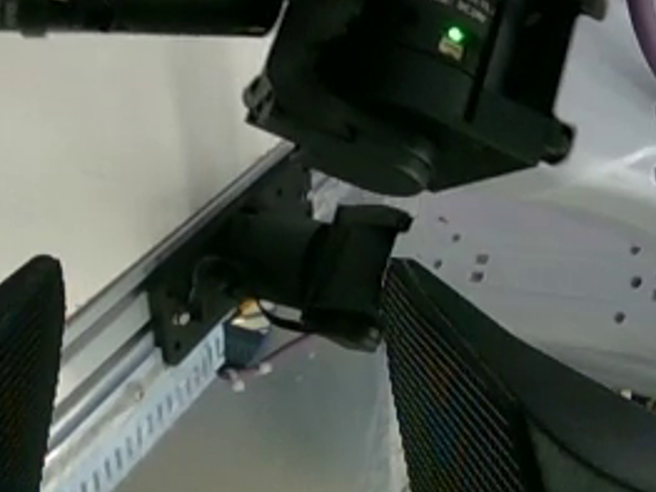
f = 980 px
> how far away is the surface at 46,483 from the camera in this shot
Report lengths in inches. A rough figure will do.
Around 22 in.
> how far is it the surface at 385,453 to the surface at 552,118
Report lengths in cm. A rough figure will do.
The distance is about 86 cm.
